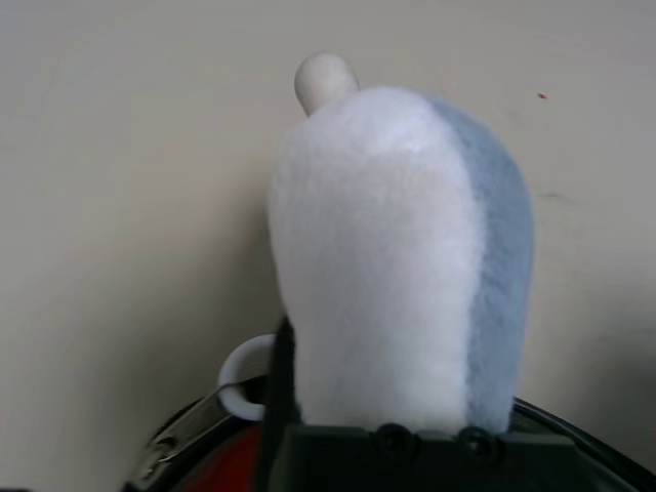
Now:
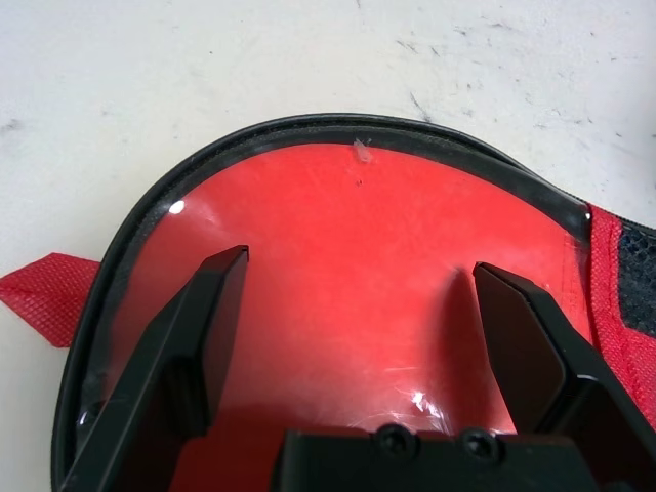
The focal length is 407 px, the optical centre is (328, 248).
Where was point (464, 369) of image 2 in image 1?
out of view
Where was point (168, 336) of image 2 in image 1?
on the gripper
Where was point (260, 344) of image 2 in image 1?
out of view
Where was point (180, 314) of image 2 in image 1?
on the gripper
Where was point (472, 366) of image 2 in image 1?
out of view
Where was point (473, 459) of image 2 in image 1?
on the gripper
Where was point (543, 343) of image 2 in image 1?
on the gripper
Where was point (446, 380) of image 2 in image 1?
out of view
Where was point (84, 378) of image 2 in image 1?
out of view
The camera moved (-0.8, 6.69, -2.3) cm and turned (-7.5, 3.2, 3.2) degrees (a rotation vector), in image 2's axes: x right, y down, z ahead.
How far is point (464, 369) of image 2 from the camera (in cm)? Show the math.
Same point in image 1: out of view, so can't triangulate
Depth ~ 13.6 cm
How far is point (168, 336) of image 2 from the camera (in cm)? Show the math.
Same point in image 1: it moves with the camera, so can't triangulate
Depth ~ 7.9 cm
